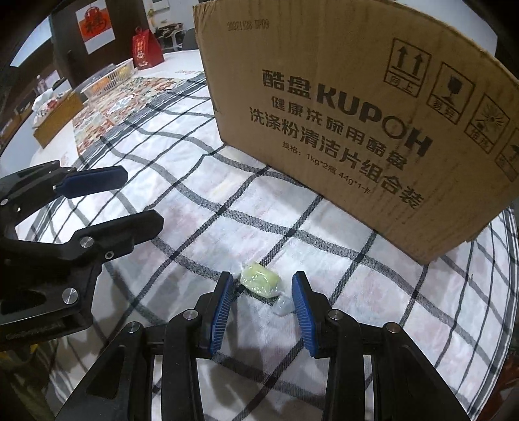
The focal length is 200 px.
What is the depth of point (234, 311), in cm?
12.5
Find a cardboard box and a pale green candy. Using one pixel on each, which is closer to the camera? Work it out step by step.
Cardboard box: pixel (370, 101), depth ≈ 7.3 cm
Pale green candy: pixel (256, 278), depth ≈ 12.5 cm
Comparison: 7.3 < 12.5
Closer: cardboard box
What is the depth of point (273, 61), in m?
0.09
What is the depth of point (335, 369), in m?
0.05
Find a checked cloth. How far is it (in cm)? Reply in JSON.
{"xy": [229, 211], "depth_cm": 16.3}
